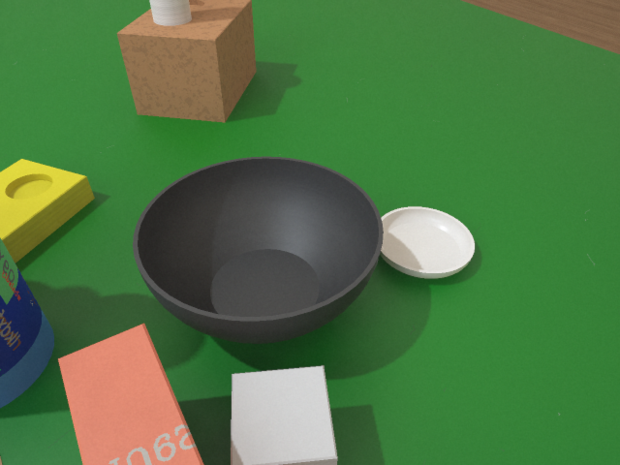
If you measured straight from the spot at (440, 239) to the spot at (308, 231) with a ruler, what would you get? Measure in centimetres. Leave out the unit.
7

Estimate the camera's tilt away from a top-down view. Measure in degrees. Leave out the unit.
49

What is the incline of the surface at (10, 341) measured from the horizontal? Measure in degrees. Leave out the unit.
90

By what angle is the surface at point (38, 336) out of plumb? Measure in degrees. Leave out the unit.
1

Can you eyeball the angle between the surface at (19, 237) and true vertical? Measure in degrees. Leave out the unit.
0

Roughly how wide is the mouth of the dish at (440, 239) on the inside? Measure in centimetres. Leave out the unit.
5

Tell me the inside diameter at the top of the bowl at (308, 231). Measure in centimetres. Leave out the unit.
10

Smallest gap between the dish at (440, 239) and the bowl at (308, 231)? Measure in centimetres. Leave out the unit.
2

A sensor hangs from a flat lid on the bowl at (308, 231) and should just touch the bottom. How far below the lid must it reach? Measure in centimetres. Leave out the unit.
4

